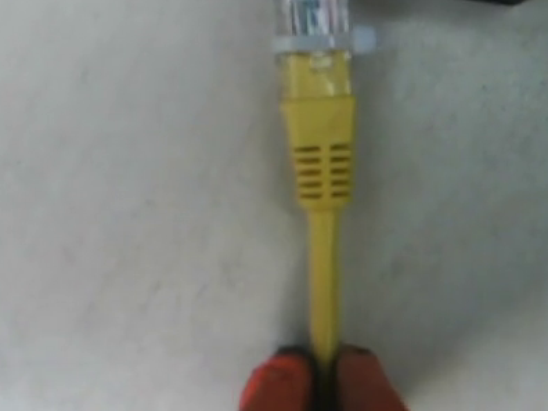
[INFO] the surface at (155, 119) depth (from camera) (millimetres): 119
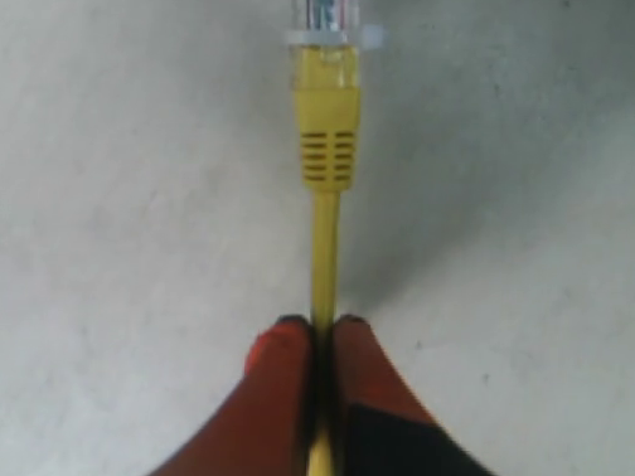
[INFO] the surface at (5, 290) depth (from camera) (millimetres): 132
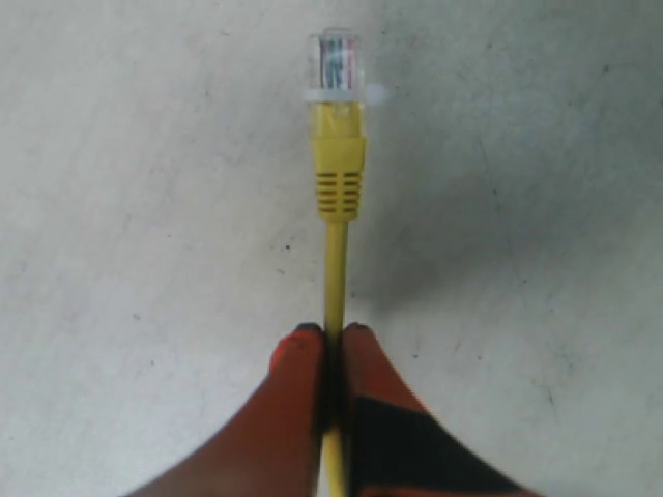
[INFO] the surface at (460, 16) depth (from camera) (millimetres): 139
